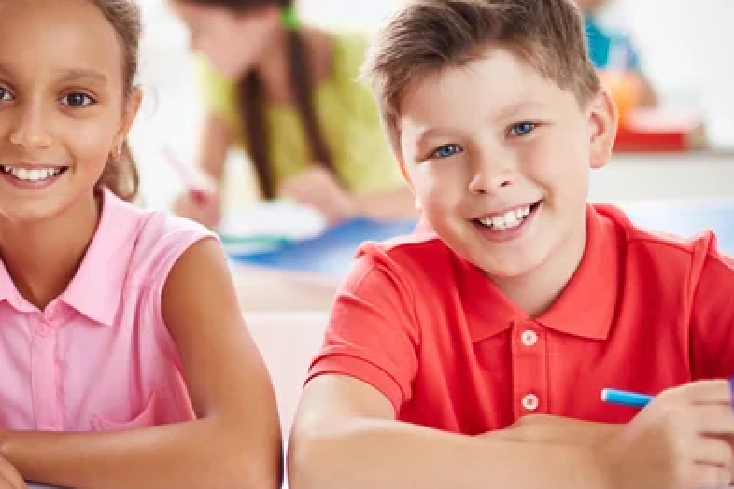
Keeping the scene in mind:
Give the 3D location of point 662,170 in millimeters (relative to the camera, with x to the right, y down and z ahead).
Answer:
(674, -168, 2878)

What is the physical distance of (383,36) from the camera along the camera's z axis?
1.18 m

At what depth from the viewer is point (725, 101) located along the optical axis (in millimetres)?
6184

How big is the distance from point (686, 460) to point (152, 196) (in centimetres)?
417

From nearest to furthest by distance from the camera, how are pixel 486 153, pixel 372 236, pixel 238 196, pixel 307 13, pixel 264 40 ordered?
1. pixel 486 153
2. pixel 372 236
3. pixel 264 40
4. pixel 238 196
5. pixel 307 13

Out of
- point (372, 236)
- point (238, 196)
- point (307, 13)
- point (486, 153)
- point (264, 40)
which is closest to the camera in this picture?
point (486, 153)

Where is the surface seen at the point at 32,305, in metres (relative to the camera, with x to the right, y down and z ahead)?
(-0.34, 0.06, 1.25)

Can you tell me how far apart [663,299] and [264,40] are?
1.74 m

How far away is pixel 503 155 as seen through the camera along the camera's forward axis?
1115 millimetres

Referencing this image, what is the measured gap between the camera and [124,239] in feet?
4.17

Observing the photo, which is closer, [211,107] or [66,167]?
[66,167]

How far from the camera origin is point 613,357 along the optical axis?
1192mm

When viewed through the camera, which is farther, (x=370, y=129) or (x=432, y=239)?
(x=370, y=129)

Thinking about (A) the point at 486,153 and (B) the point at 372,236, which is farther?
(B) the point at 372,236

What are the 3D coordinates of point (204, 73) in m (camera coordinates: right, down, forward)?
(-0.38, -0.40, 2.88)

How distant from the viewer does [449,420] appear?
3.92 feet

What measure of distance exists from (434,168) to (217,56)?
177 cm

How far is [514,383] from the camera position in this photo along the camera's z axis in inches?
46.7

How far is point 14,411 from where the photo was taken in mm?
1276

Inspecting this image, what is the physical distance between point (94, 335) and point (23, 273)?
10cm

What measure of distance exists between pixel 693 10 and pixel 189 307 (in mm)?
5340

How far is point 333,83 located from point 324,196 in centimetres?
47

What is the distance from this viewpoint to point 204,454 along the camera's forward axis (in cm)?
102
